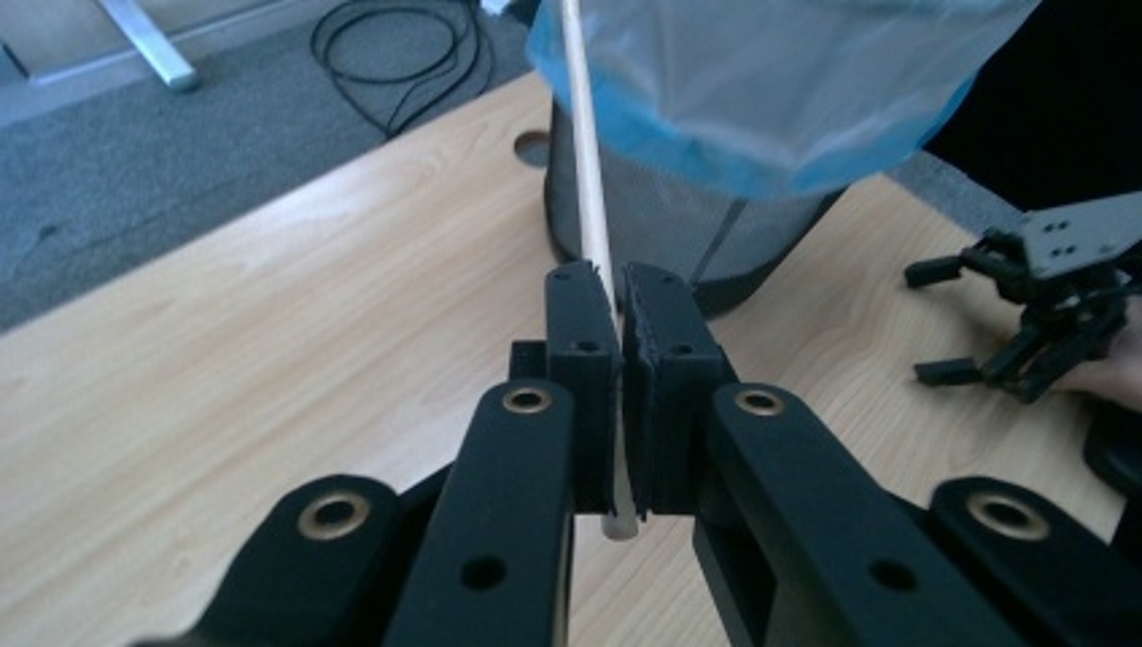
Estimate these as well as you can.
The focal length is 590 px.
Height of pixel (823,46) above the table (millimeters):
249
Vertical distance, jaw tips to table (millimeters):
282
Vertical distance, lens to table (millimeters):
371
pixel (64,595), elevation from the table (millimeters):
0
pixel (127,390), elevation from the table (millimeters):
0
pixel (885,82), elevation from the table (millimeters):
233
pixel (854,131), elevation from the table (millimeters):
210
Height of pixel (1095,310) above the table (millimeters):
97
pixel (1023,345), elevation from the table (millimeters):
60
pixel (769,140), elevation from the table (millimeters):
207
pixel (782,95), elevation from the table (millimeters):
227
